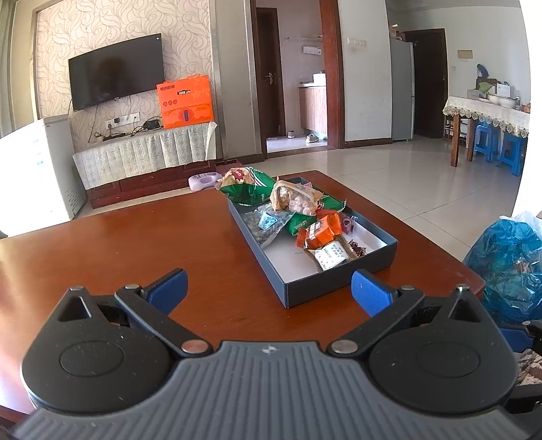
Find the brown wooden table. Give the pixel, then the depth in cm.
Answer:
(119, 243), 44.8 cm

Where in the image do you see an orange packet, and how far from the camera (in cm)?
[320,231], 35.5 cm

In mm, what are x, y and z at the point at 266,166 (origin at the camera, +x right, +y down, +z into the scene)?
(-33, -436, 2435)

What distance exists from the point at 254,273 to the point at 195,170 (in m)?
1.792

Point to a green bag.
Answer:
[247,187]

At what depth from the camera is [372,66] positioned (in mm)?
2512

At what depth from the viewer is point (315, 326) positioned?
0.283 m

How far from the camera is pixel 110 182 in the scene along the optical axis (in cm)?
178.6

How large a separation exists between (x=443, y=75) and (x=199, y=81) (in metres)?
3.930

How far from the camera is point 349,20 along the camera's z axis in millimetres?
2168

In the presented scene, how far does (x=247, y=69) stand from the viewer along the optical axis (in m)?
2.125

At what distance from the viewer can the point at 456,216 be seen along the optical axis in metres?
1.293

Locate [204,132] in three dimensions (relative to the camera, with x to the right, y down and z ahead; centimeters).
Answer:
(-51.0, -61.2, 187.4)

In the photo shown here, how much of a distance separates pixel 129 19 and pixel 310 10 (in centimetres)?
282.7

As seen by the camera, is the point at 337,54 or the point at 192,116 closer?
the point at 192,116

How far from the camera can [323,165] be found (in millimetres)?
2321

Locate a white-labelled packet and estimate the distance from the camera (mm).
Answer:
[330,253], 340 mm

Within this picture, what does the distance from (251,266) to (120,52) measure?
2322 millimetres

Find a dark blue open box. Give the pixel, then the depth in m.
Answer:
(339, 283), 0.328 m

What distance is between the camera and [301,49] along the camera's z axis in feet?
10.851

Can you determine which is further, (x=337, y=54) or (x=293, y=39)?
(x=293, y=39)

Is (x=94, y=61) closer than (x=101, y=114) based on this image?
Yes
